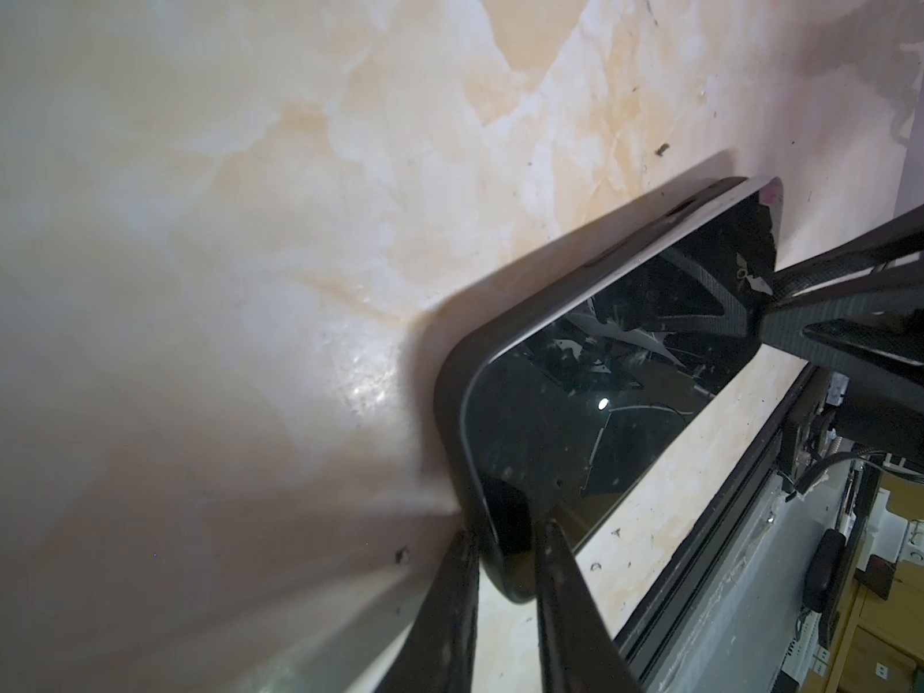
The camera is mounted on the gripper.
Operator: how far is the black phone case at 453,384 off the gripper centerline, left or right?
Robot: left 9 mm
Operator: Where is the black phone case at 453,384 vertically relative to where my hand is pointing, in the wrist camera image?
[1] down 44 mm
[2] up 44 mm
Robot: 2
